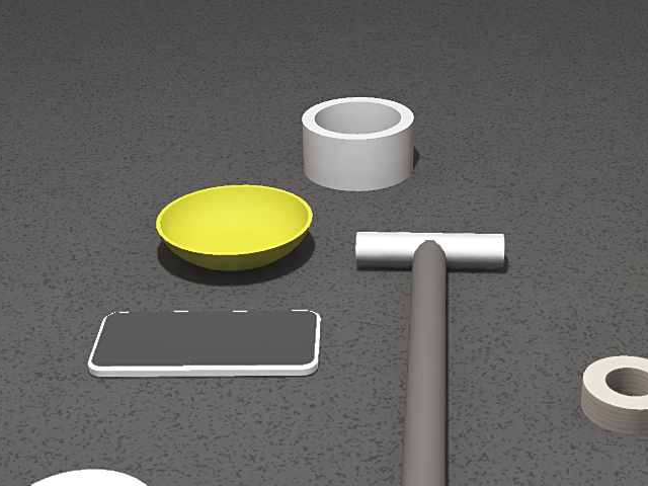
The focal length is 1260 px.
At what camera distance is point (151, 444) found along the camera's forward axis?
76.9cm

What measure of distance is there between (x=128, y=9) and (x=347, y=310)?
2.572 ft

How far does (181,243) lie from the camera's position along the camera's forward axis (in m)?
0.98

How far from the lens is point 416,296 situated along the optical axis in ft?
2.87

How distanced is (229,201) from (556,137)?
0.34 meters

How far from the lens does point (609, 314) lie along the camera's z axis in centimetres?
89.0

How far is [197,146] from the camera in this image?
117.7 cm

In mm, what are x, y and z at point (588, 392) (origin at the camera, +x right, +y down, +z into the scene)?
(162, 92, 774)

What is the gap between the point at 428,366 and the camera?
792 millimetres

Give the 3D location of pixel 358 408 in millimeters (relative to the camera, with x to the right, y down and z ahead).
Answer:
(22, 105, 797)

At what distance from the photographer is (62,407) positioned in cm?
80.7

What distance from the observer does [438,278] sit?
894 mm

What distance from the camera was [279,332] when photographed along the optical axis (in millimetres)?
865

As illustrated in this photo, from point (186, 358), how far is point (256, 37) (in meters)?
0.69

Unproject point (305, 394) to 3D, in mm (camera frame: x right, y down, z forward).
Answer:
(-12, 97, 813)
